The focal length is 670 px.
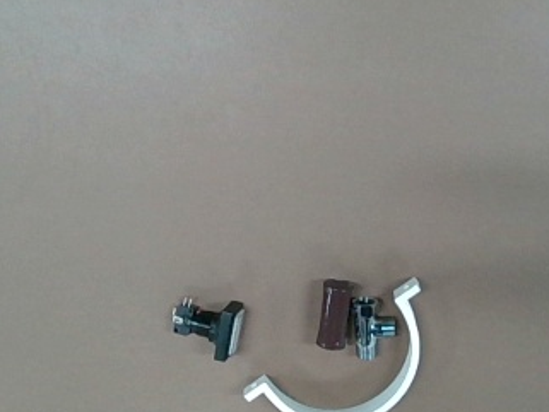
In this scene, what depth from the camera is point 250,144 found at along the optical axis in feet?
2.005

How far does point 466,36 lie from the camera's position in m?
0.582

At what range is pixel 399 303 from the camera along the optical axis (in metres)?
0.612

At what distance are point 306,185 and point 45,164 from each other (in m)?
0.244

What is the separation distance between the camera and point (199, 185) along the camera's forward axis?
62.1 centimetres

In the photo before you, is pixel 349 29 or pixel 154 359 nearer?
pixel 349 29

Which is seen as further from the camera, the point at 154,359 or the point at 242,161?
the point at 154,359

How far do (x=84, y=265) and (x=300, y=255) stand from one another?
0.677 ft

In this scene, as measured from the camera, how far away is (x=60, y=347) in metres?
0.659

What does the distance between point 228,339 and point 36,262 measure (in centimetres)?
19.9

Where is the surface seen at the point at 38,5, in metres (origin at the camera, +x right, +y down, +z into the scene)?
(-0.210, -0.178, 0.600)

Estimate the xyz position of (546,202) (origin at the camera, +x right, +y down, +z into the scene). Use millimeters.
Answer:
(253, -3, 604)

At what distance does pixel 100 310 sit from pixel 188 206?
137 mm

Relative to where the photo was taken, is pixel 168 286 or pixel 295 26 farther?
pixel 168 286

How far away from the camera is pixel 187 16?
0.594m

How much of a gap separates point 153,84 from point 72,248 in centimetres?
17.5

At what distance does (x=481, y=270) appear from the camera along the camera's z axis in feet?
2.031

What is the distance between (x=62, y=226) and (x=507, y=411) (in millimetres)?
468

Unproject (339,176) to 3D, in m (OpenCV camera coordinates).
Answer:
(0.060, -0.027, 0.611)

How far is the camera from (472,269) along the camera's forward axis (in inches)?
24.38

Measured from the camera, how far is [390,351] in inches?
25.14
